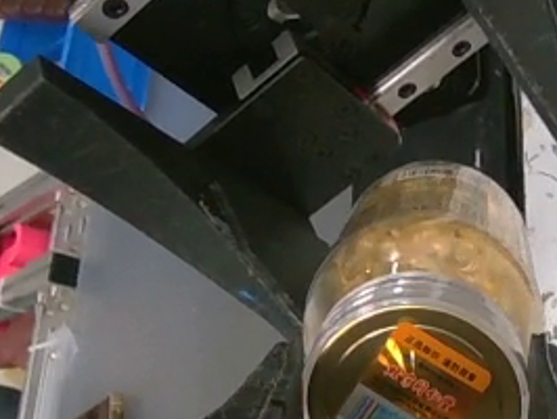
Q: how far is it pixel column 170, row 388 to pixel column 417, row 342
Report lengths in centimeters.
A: 52.7 cm.
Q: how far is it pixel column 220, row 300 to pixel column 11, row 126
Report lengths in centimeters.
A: 43.3 cm.
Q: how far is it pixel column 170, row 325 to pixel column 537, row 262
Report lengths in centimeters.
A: 34.5 cm.
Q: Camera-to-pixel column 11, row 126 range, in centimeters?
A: 19.5 cm.
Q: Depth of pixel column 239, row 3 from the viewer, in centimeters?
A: 21.6 cm.
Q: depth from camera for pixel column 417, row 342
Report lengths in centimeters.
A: 13.3 cm.
